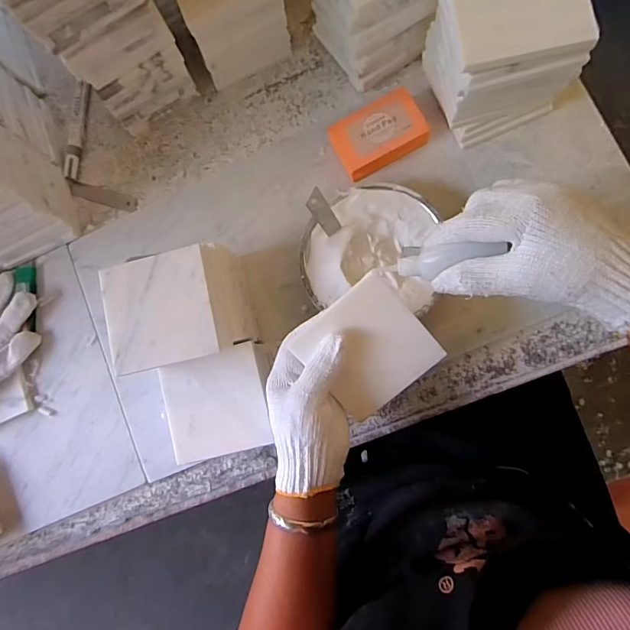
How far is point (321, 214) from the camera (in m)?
0.408
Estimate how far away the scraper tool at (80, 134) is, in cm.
54.2
